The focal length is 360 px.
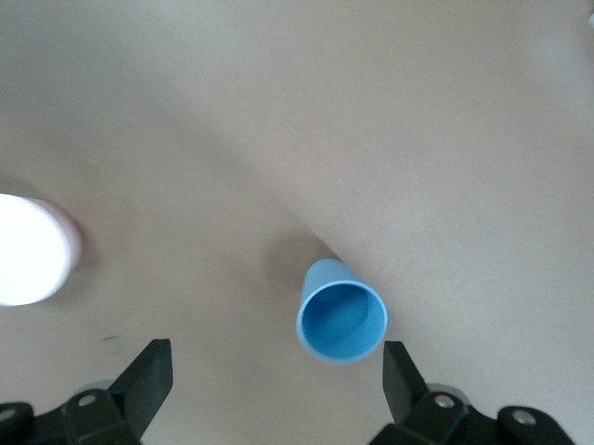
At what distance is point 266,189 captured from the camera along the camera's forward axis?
39.1 centimetres

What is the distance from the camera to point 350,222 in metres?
0.402

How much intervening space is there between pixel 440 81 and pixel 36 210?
429 millimetres

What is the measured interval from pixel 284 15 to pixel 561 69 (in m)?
0.295

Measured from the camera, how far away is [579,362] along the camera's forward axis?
17.66 inches

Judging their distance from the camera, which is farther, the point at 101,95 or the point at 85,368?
the point at 85,368

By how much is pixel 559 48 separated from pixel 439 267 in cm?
26.1

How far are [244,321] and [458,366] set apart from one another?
27.0 cm

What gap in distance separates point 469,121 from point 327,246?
0.668 ft

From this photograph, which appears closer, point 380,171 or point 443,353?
point 380,171

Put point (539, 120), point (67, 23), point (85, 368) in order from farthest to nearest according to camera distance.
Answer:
1. point (85, 368)
2. point (539, 120)
3. point (67, 23)

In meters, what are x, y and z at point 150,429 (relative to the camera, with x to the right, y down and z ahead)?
(-0.186, 0.253, 0.444)

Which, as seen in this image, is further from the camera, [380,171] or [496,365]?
[496,365]

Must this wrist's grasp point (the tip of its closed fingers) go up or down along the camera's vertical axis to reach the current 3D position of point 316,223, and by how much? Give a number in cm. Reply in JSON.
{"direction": "up", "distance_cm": 6.5}

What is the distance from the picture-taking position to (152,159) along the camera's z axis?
1.244 feet

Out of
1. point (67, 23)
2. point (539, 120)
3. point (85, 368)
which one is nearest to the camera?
point (67, 23)

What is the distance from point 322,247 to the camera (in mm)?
406

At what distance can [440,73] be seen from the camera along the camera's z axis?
37.3cm

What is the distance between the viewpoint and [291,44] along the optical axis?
0.362m

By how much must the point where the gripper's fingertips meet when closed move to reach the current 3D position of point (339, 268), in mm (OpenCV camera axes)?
(50, -20, 200)

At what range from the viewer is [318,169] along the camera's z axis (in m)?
0.388

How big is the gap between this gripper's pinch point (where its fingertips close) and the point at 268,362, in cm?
28.8

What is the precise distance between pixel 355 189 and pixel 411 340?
198 mm

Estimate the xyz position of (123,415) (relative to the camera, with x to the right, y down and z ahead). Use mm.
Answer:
(-55, 60, 112)

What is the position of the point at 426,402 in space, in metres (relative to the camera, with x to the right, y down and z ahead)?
(0.037, 0.052, 0.105)

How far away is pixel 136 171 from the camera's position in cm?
38.1

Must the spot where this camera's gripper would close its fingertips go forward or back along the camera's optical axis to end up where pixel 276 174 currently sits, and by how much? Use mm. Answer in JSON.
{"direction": "forward", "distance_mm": 224}
